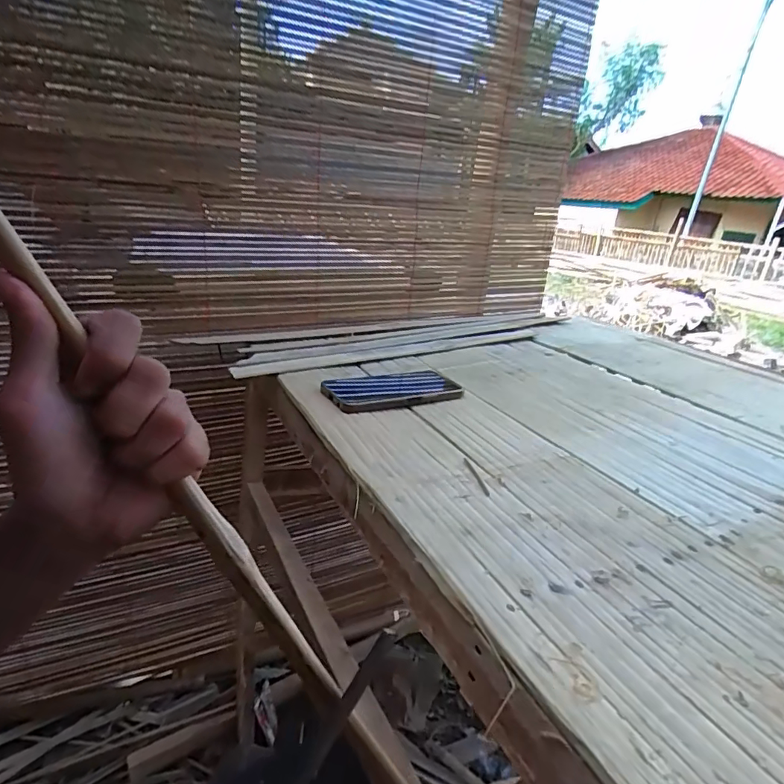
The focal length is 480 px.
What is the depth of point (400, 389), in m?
0.59
